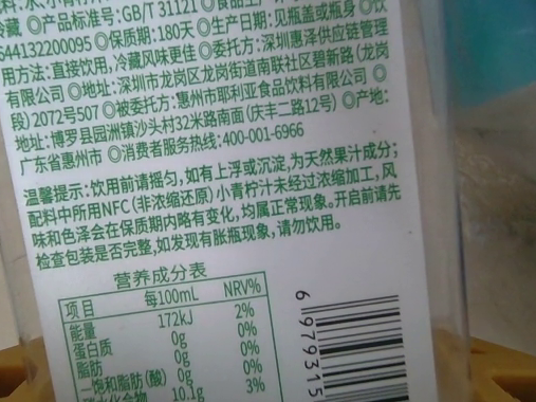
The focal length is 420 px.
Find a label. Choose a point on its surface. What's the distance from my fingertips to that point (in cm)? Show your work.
Where the fingertips would meet: pixel (267, 346), depth ≈ 9.4 cm
Label: pixel (202, 103), depth ≈ 5.2 cm
Forward = object depth - fingertip depth = 5.2 - 9.4 = -4.2 cm
Right of the fingertips ≈ -0.8 cm
Down from the fingertips ≈ -4.5 cm
Distance = sqrt(forward^2 + right^2 + down^2) = sqrt((-4.2)^2 + (-0.8)^2 + (-4.5)^2) = 6.2 cm
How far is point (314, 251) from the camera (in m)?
0.05
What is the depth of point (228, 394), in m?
0.06
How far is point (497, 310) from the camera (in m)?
0.12
